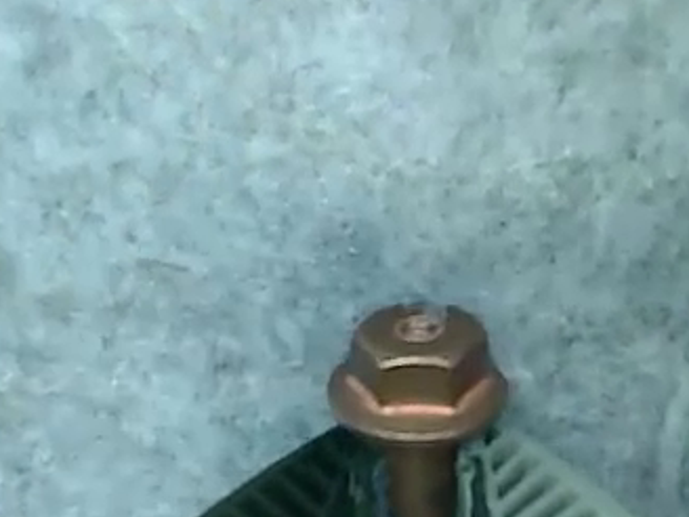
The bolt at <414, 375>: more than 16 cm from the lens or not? No
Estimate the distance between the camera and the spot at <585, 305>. 11.2 cm
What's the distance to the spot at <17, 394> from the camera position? 12.1 cm
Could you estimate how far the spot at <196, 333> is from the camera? 11.7 cm
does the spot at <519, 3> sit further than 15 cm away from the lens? No
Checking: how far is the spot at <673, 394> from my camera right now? 11.5 cm
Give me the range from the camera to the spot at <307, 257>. 11.3 cm
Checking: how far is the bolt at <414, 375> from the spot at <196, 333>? 3.1 cm
